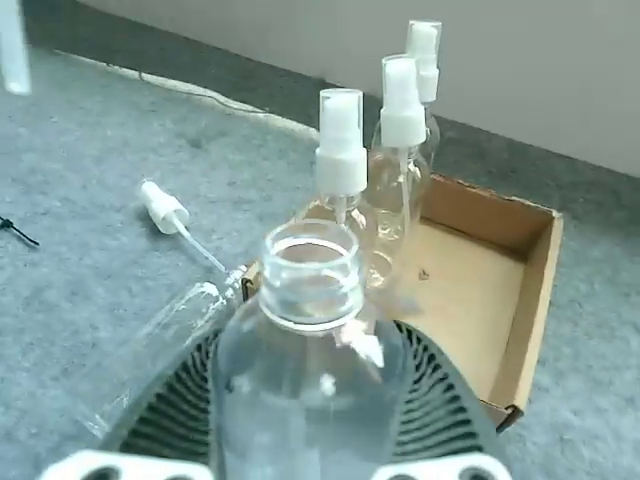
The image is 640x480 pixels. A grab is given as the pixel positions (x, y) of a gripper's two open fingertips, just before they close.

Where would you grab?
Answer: [[134, 228], [185, 201]]

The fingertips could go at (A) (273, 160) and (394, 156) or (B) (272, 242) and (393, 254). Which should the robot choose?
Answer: A

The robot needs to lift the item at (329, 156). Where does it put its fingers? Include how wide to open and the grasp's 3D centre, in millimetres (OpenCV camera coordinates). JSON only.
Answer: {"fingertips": [[289, 161], [388, 172]], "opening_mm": 44, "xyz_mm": [4, -32, 198]}

